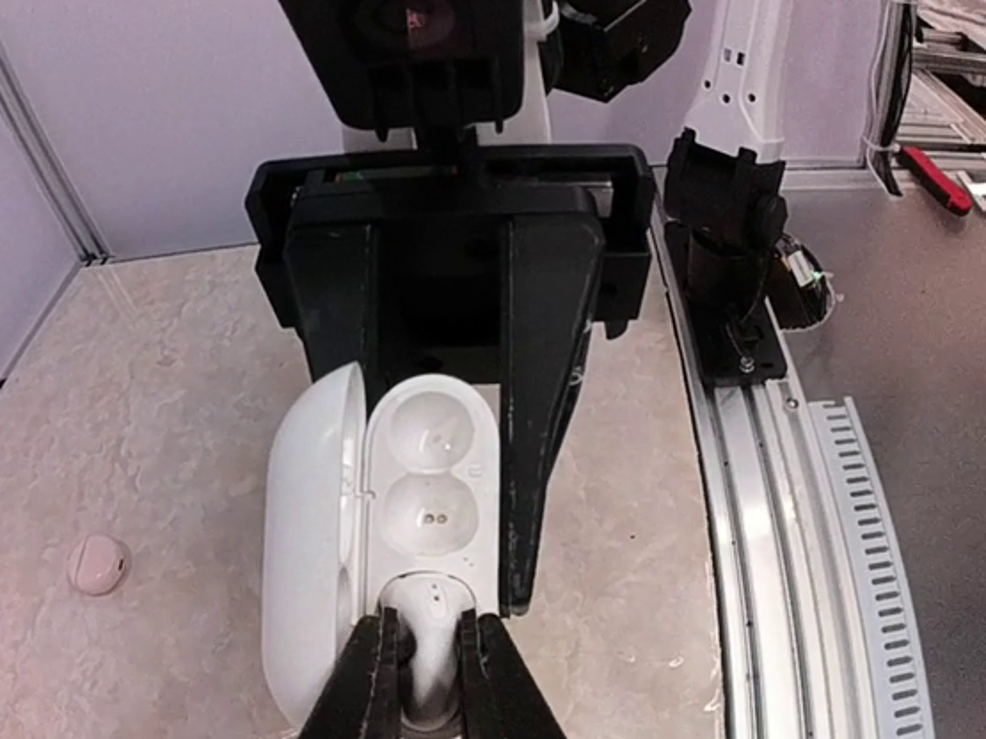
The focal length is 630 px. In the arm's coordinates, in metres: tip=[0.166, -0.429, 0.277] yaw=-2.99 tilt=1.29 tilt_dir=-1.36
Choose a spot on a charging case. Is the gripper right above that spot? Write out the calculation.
Charging case: at (384, 500)
Spot straight below the gripper: (426, 638)
Error right in the picture ~ -0.005 m
Error up in the picture ~ 0.022 m
Picture right, in the arm's axes = (cos(yaw), sin(yaw)) = (cos(-2.99), sin(-2.99)) = (-0.989, -0.151)
Picture up, in the arm's axes = (-sin(yaw), cos(yaw)) = (0.151, -0.989)
Move = error right * picture right + error up * picture up = -0.005 * (-0.989, -0.151) + 0.022 * (0.151, -0.989) = (0.008, -0.021) m
New position = tip + move = (0.166, -0.429) + (0.008, -0.021) = (0.174, -0.450) m
Distance to move = sqrt(0.008**2 + (-0.021)**2) = 0.022 m
Lined up (within 0.02 m)? 0.022 >= 0.02, so no
